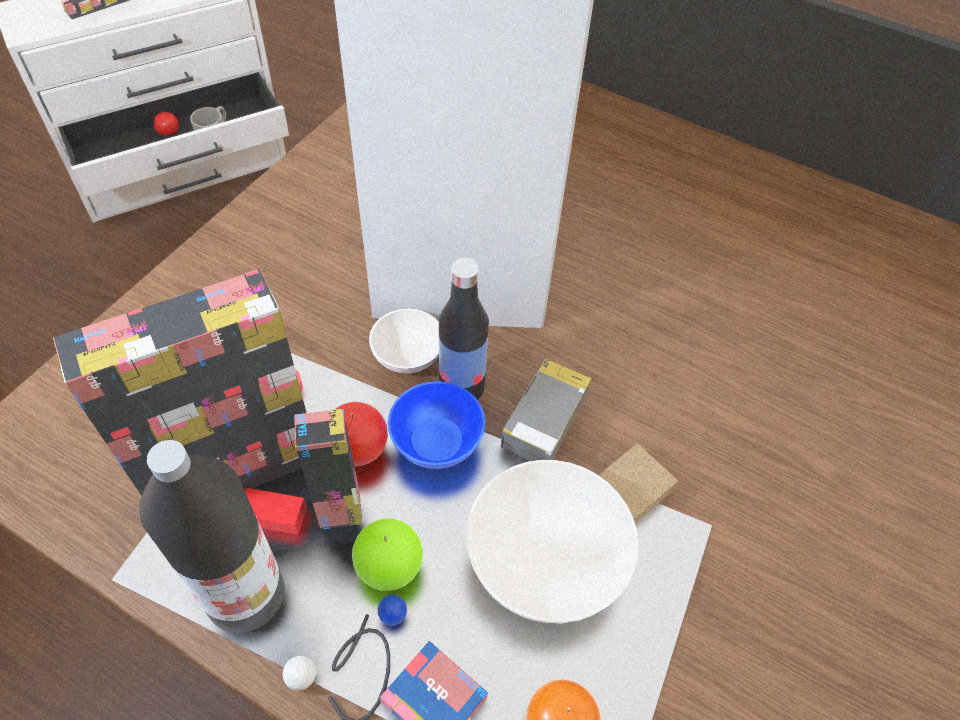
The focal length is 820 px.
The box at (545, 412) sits 100.7 cm from the camera.
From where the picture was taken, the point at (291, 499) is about 94.6 cm away.
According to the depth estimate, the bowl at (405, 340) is 111.6 cm from the camera.
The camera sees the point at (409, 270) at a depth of 105.1 cm.
